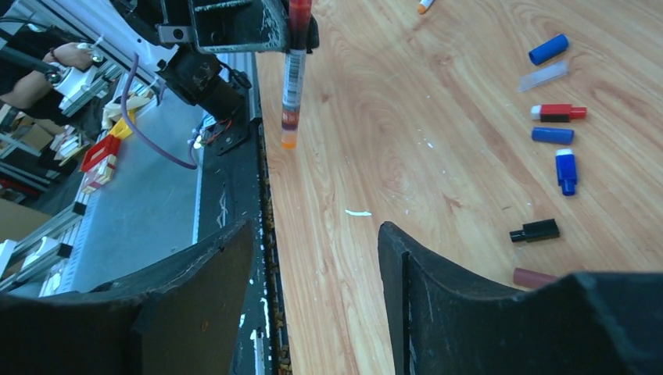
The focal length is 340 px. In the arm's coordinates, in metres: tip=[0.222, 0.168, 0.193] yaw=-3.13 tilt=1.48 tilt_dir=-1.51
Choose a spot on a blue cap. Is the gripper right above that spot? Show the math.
Blue cap: at (556, 46)
Where the gripper would land: (426, 311)
Offset right in the image ≈ 0.169 m
Offset up in the image ≈ 0.224 m
Image right, in the arm's axes = (cos(yaw), sin(yaw)) = (cos(-3.13), sin(-3.13)) = (-1.000, -0.012)
Image up, in the arm's axes = (-sin(yaw), cos(yaw)) = (0.012, -1.000)
Move = offset right * image right + offset up * image up = 0.169 * (-1.000, -0.012) + 0.224 * (0.012, -1.000) = (-0.166, -0.226) m
New position = tip + move = (0.222, 0.168) + (-0.166, -0.226) = (0.056, -0.058) m
Distance to move = sqrt((-0.166)^2 + (-0.226)^2) = 0.280 m
Lined up (within 0.02 m)? 0.280 >= 0.02, so no
